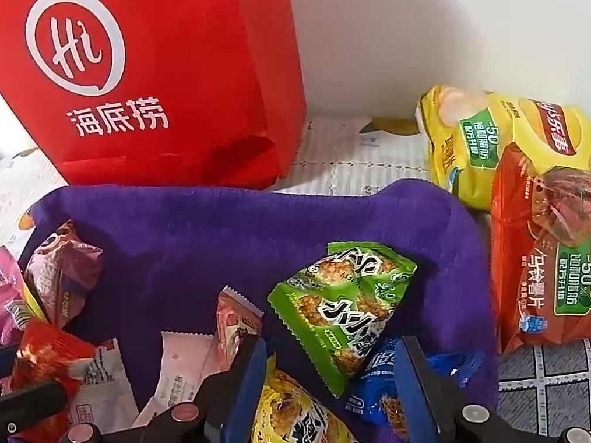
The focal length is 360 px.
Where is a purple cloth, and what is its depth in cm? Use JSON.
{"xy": [172, 245], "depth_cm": 24.0}
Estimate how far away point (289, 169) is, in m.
0.29
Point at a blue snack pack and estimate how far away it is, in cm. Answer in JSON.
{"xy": [373, 392], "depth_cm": 16.6}
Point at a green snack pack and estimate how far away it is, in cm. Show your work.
Pixel: (337, 305)
Opposite edges: (288, 279), (381, 332)
Apparent size = √((381 − 288)² + (332 − 279)²) = 107 px
Actual size ≈ 5.4 cm
Depth = focal length × actual size / apparent size = 360 × 5.4 / 107 = 18.2 cm
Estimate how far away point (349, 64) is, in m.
0.29
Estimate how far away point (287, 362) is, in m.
0.20
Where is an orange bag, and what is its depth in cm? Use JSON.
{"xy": [590, 253], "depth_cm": 16.7}
